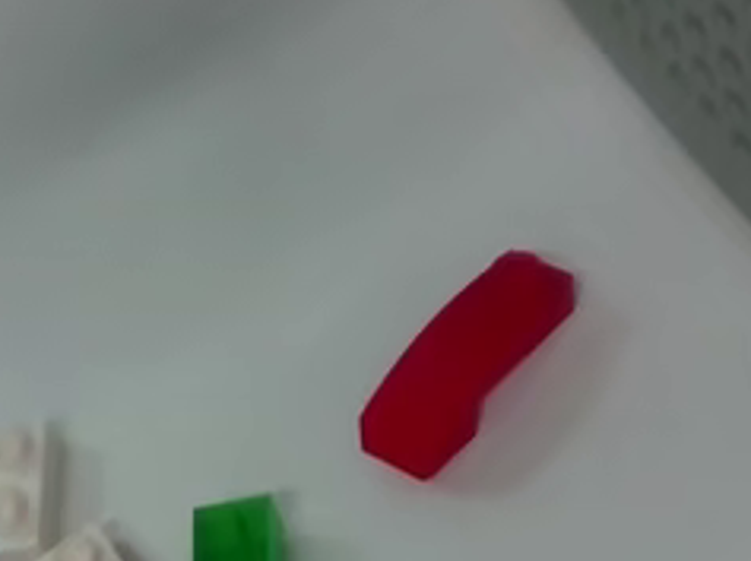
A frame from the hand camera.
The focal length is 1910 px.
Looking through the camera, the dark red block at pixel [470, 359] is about 36.2 cm away.
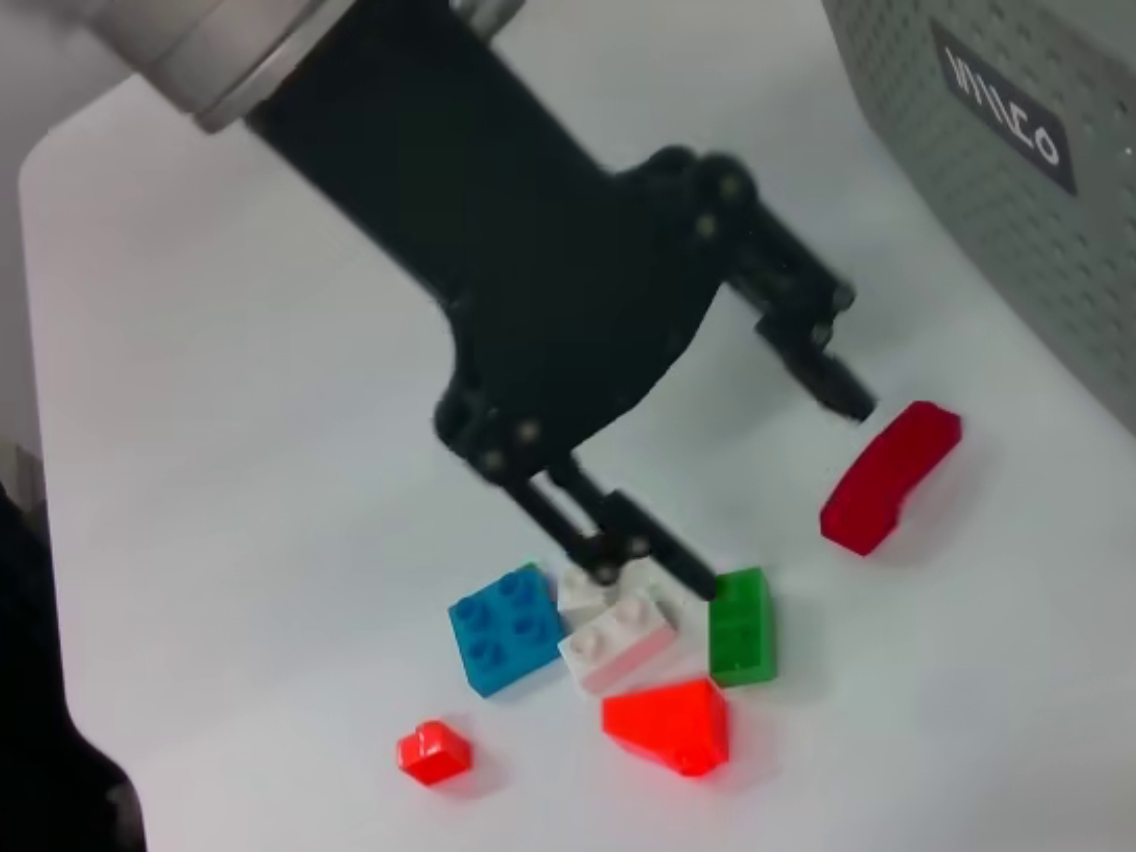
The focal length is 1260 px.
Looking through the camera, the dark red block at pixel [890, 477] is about 35.4 cm away.
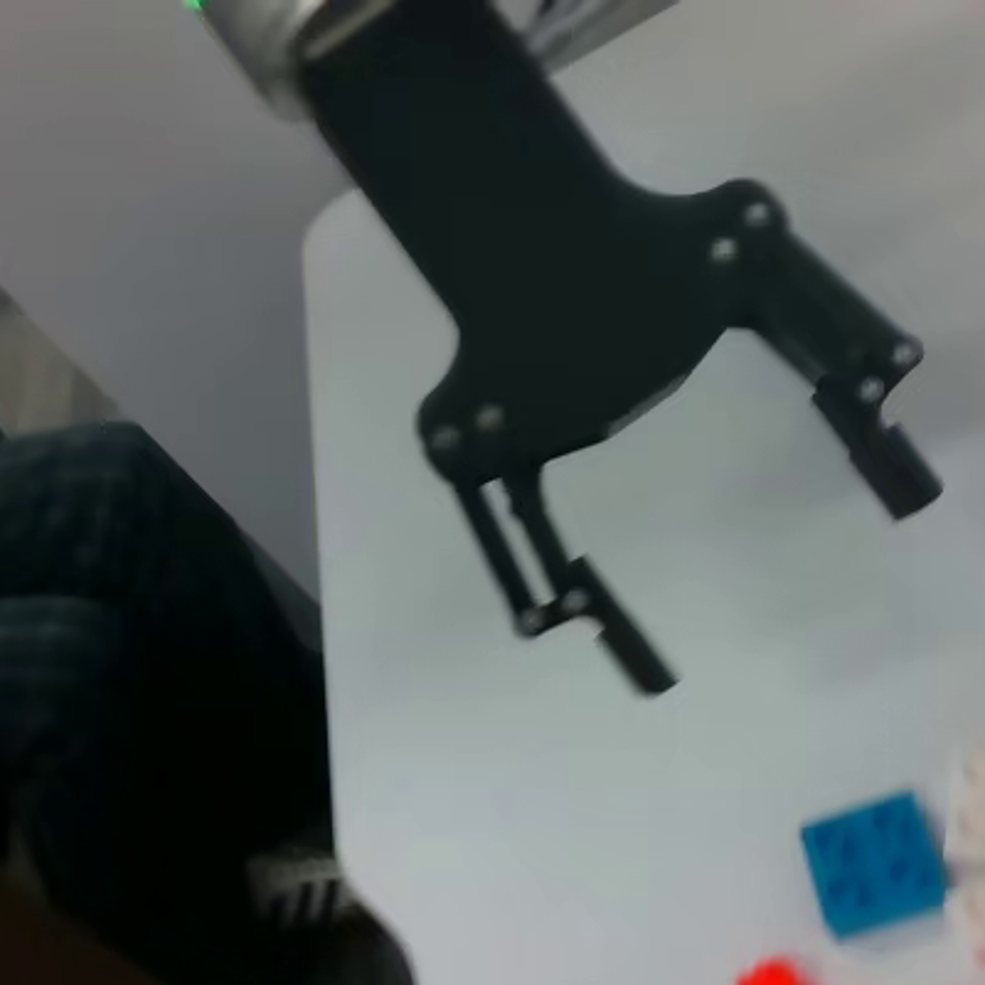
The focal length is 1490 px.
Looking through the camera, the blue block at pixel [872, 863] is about 37.5 cm away.
